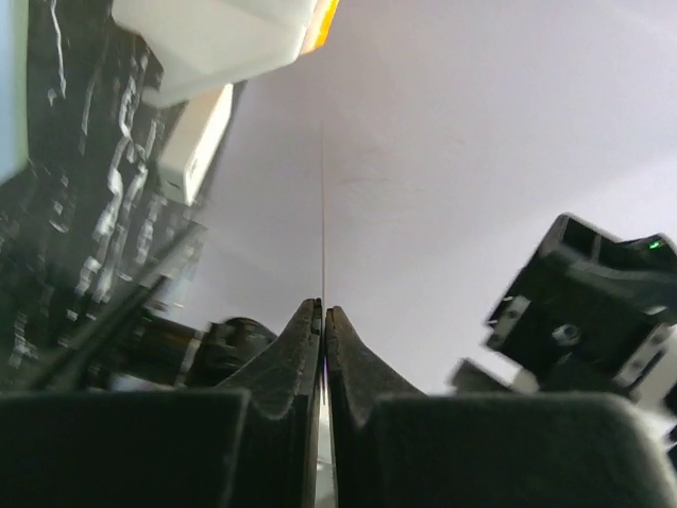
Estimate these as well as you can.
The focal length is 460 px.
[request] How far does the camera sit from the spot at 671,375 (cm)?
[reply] 28.6 centimeters.
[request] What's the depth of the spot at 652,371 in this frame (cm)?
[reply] 28.8 centimeters.
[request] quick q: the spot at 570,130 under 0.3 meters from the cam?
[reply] No.
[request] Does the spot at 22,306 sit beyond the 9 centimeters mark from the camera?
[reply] Yes.
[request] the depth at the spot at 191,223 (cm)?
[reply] 59.7 centimeters.
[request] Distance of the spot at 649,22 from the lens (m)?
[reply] 0.642 meters.
